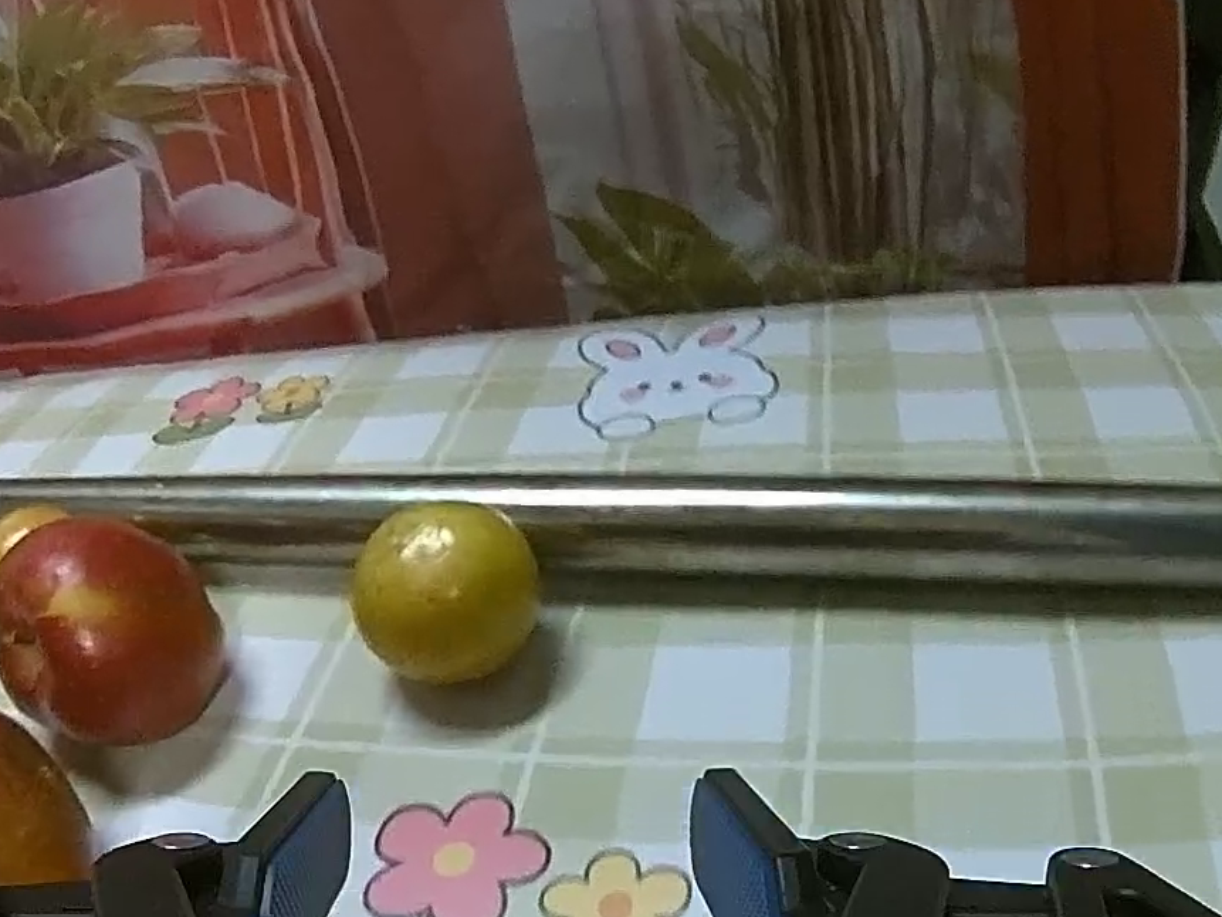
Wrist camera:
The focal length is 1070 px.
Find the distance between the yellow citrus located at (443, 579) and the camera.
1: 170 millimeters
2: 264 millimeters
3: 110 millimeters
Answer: 2: 264 millimeters
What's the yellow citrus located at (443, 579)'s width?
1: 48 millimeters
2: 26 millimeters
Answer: 1: 48 millimeters
